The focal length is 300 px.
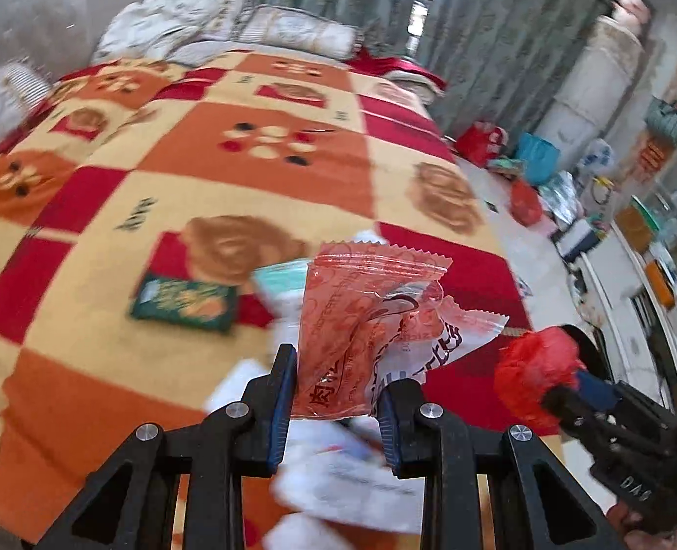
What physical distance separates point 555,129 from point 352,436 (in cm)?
248.0

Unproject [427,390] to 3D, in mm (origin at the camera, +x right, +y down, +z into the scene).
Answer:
(81, 104, 252)

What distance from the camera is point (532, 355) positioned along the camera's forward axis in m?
0.132

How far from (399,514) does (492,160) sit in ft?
7.673

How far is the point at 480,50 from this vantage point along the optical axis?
1.472 m

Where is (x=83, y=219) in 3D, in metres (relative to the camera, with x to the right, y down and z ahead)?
(-0.288, -0.065, 0.249)

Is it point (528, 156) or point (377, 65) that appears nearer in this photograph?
point (377, 65)

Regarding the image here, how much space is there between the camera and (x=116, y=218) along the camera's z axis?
26.5 centimetres

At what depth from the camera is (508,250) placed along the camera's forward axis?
137.7 centimetres

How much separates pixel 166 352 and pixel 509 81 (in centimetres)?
250.6

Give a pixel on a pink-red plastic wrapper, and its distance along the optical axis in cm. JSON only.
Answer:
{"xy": [377, 325], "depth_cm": 10.1}

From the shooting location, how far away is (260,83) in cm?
58.8

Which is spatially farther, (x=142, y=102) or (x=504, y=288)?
(x=142, y=102)

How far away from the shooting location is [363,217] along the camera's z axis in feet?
1.220

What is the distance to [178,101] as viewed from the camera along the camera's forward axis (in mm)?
455

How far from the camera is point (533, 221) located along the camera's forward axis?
63.61 inches

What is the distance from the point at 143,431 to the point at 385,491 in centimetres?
15.7

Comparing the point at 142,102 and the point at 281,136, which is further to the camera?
the point at 142,102
